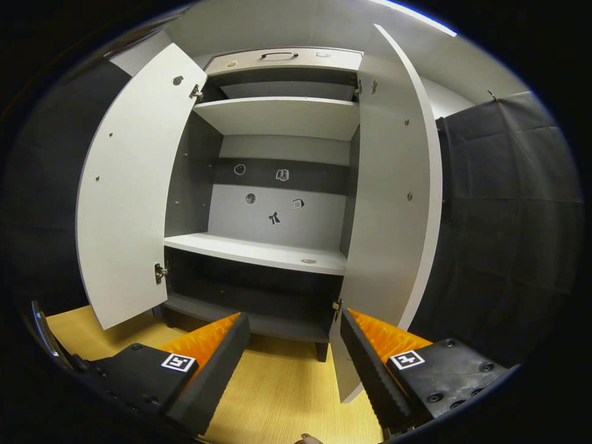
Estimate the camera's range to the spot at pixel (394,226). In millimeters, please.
206
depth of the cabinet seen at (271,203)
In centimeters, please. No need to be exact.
68
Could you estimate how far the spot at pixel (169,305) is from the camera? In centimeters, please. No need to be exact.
49
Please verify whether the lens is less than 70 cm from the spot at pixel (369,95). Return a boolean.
true
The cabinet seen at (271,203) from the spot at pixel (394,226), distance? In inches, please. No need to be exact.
20
